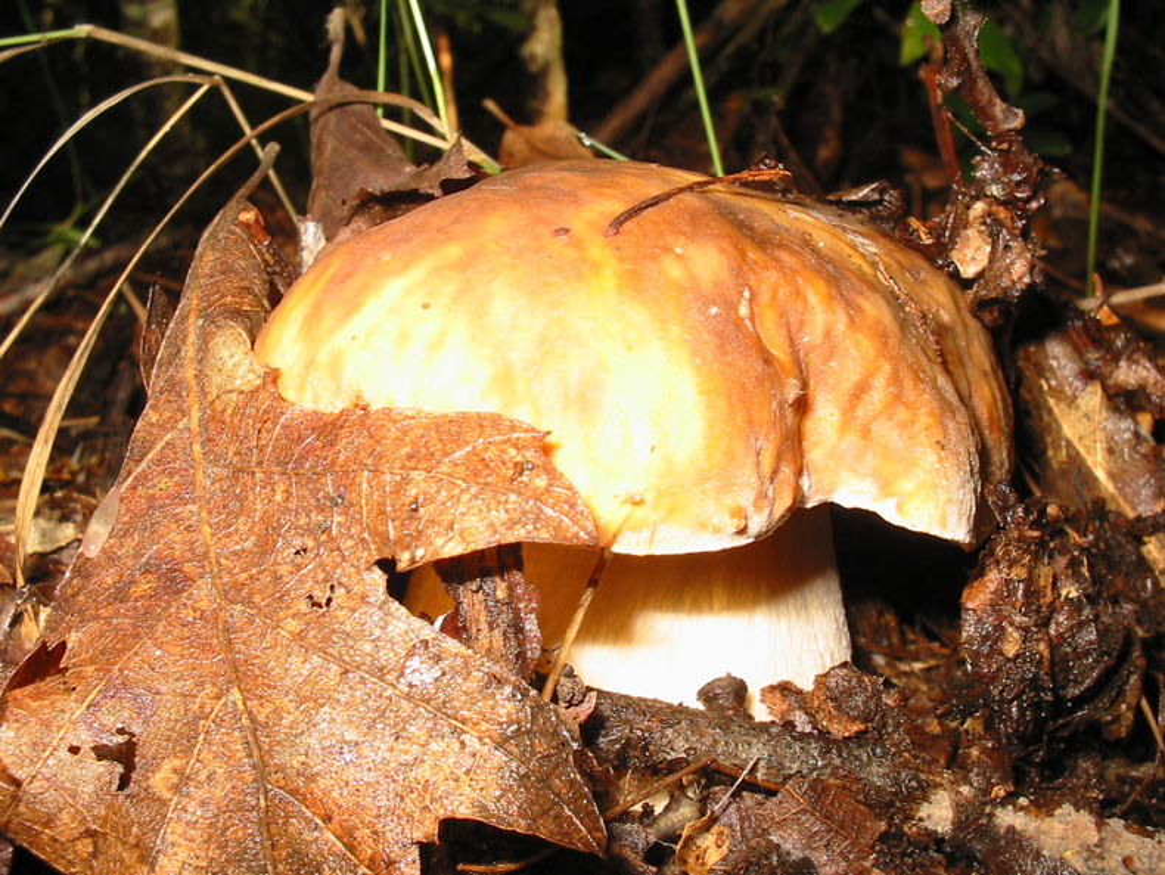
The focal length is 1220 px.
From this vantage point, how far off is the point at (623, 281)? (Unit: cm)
Approximately 18 cm.
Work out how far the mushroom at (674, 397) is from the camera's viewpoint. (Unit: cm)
Estimated at 17 cm.
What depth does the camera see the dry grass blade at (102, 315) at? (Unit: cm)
21 cm.
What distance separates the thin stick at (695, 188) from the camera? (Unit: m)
I'd say 0.20 m.
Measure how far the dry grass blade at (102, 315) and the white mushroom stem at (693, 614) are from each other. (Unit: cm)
Best guess: 11 cm.
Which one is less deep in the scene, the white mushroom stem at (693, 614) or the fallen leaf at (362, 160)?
Pretty sure it's the white mushroom stem.
